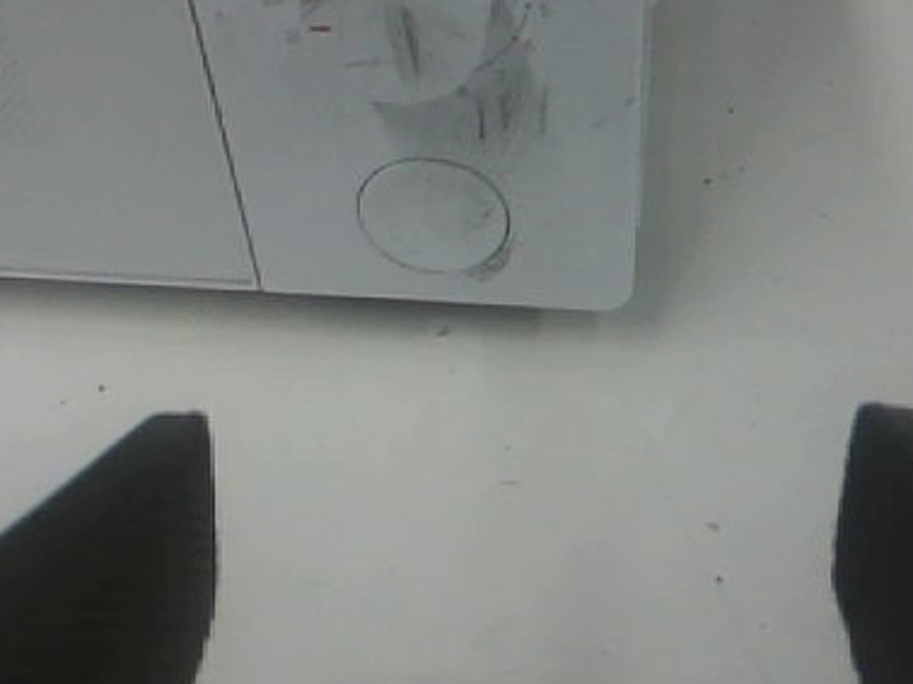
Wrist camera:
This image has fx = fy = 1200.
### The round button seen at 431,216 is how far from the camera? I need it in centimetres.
Looks like 27.9 centimetres.

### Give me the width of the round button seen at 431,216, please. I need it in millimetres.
Maybe 35 millimetres.

